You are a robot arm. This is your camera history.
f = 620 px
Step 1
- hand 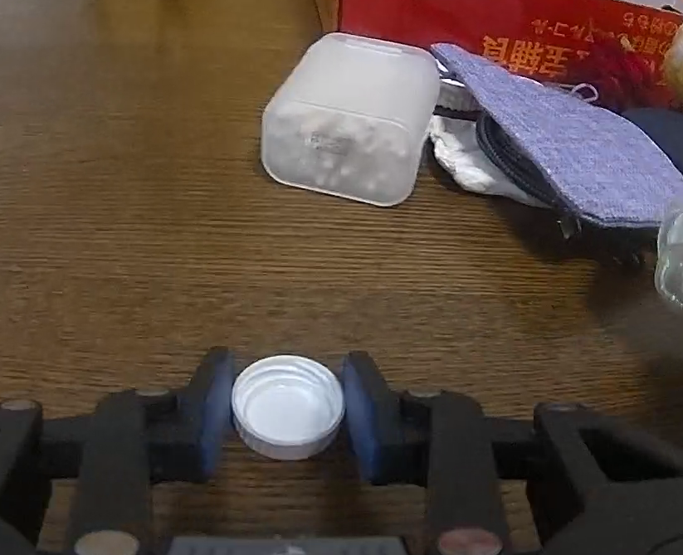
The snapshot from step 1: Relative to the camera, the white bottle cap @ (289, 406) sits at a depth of 155 mm.
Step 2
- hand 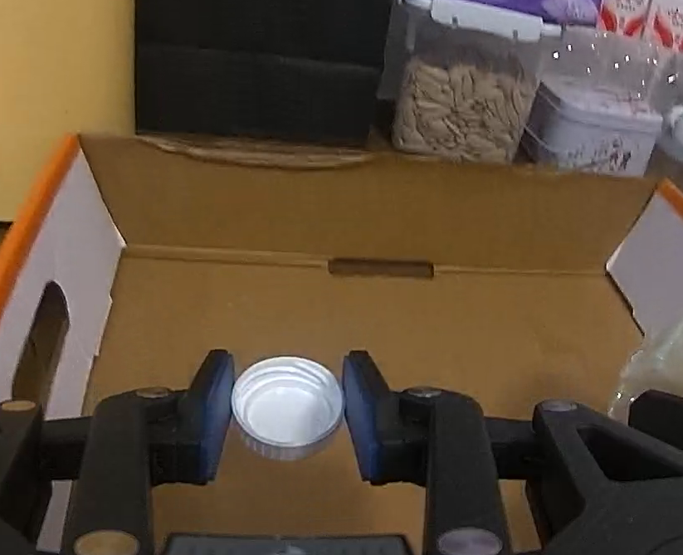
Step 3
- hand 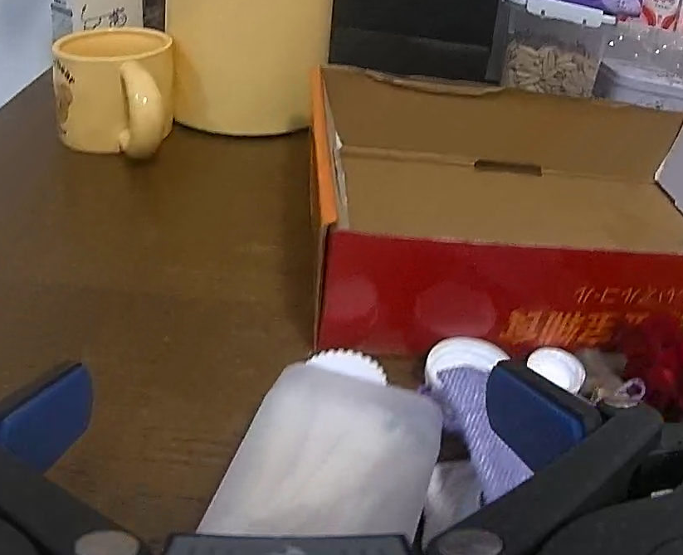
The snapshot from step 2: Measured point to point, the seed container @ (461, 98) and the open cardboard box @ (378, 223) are 162 mm apart.
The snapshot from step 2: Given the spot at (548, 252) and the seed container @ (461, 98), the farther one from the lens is the seed container @ (461, 98).
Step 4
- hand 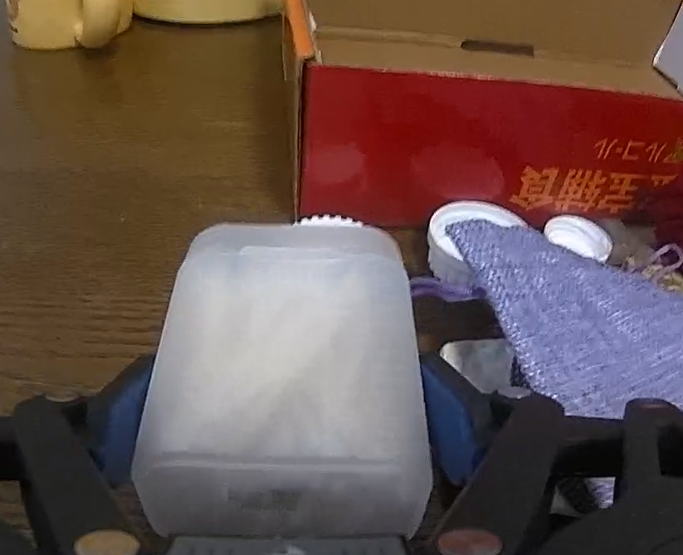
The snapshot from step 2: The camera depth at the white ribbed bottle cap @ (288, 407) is 135 mm.
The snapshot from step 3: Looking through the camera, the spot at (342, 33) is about 580 mm away.
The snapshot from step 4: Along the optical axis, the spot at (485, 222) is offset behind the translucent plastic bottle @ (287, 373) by 69 mm.
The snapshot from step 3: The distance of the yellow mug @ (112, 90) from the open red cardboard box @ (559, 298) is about 327 mm.
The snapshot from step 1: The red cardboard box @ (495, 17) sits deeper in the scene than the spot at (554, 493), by 249 mm.
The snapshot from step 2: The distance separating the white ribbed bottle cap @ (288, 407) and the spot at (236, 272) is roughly 191 mm.
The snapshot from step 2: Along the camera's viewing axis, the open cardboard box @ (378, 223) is 323 mm out.
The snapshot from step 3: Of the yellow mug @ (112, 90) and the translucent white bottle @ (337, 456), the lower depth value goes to the translucent white bottle.
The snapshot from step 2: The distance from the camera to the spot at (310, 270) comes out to 330 mm.
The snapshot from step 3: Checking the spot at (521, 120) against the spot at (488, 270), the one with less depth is the spot at (488, 270).
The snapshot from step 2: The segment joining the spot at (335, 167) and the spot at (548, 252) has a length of 142 mm.
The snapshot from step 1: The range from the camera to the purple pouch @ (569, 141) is 245 mm.
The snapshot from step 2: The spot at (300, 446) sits 131 mm from the camera.
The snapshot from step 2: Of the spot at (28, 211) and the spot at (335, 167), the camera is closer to the spot at (28, 211).
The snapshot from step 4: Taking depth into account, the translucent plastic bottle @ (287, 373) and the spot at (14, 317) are 124 mm apart.
